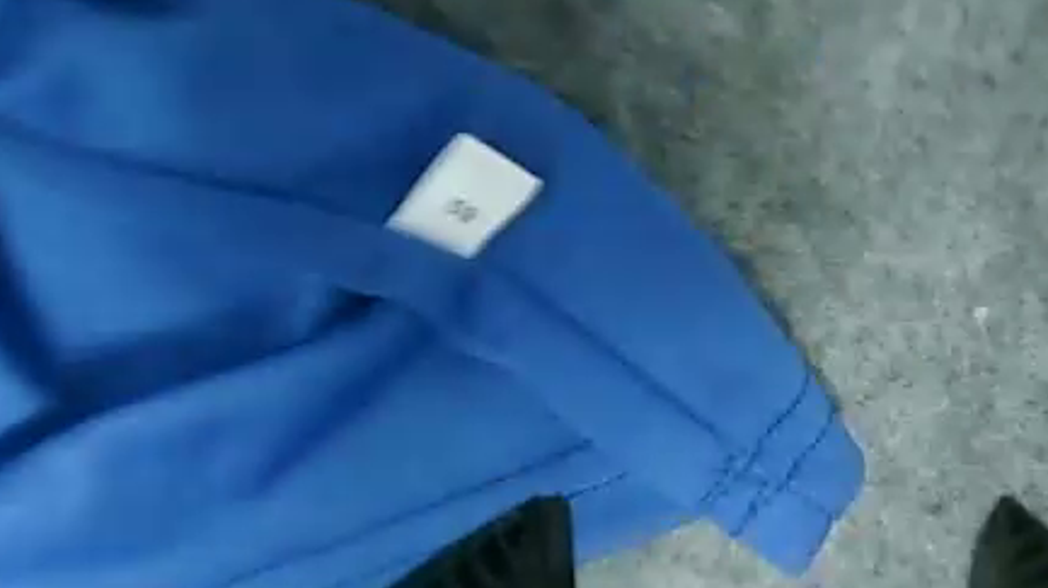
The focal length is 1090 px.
Measure the width of the white tag from the image. Give it in m. Reply in plain English.
The estimated width of the white tag is 0.013 m.
The white tag is how far from the camera? Give it in m. Reply in plain English.
The white tag is at a depth of 0.158 m.
